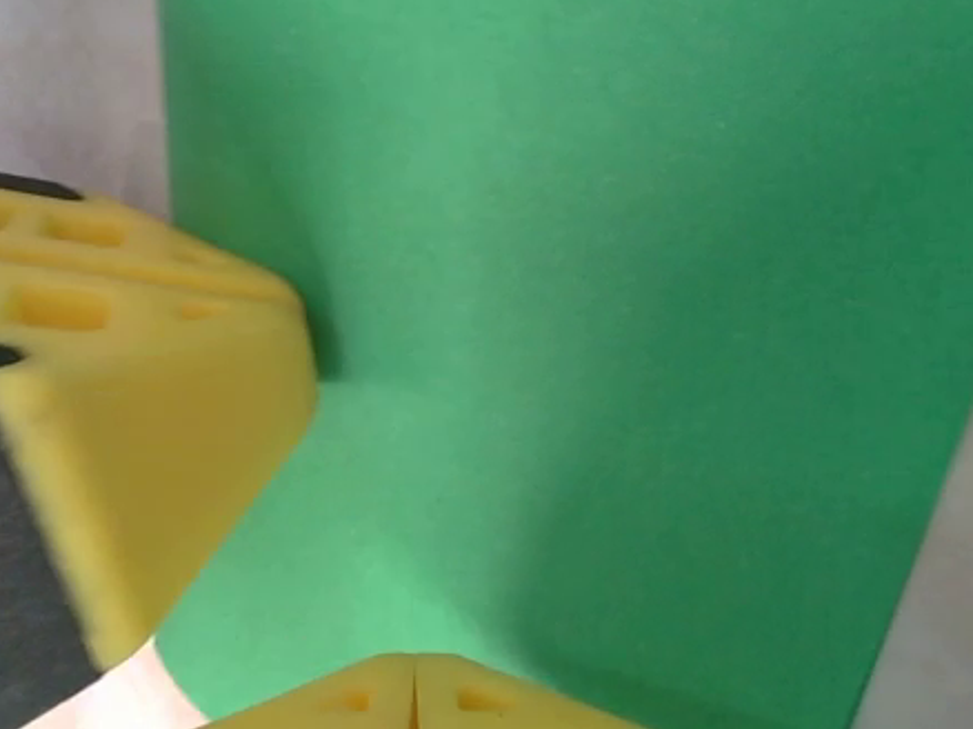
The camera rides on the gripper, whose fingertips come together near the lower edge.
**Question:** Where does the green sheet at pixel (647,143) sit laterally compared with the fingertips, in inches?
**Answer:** 0.8 in to the right

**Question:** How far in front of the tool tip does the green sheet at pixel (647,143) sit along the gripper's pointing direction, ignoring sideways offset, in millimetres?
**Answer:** 13 mm

